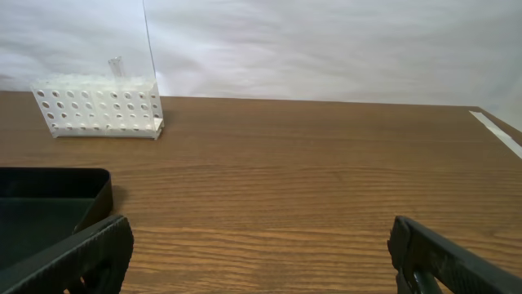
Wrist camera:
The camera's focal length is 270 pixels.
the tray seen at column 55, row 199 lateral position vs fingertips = left by 26.0 cm
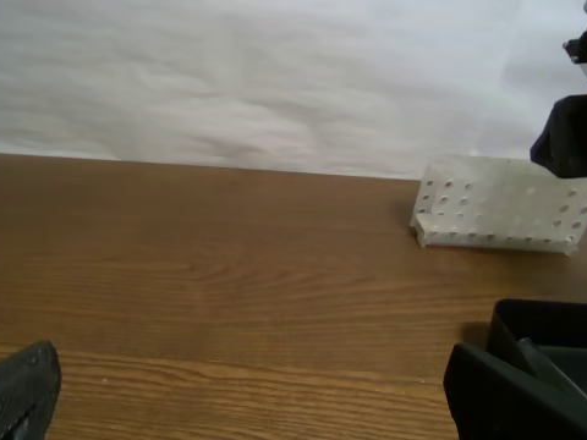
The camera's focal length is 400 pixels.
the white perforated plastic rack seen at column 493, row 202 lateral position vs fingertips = right by 24.9 cm
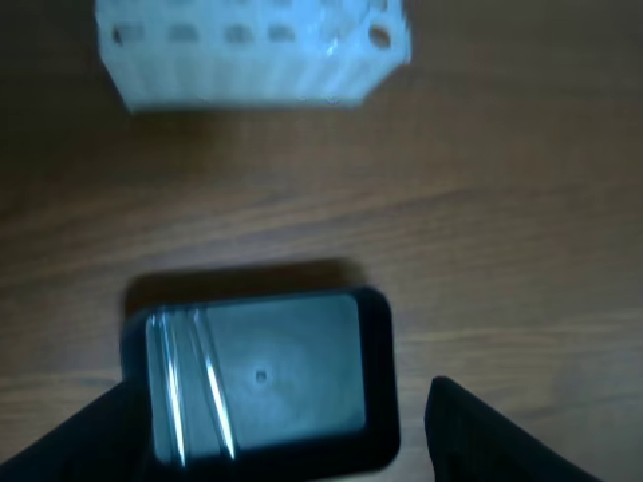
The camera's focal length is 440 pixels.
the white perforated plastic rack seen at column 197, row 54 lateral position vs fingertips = left by 6.6 cm
